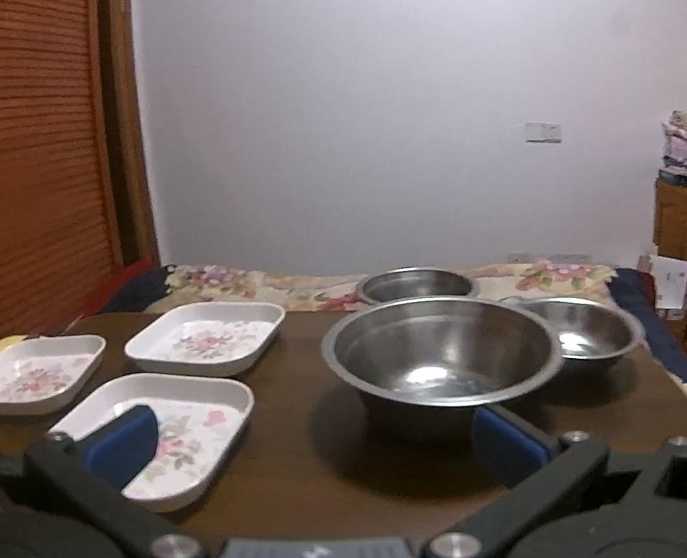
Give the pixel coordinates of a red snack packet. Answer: I can't answer that: there isn't a red snack packet in the photo.
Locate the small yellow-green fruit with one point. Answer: I don't see the small yellow-green fruit anywhere in the frame.
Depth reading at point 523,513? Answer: 0.2 ft
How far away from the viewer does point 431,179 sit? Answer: 7.1 ft
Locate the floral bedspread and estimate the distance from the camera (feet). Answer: 277,279, 5.1 ft
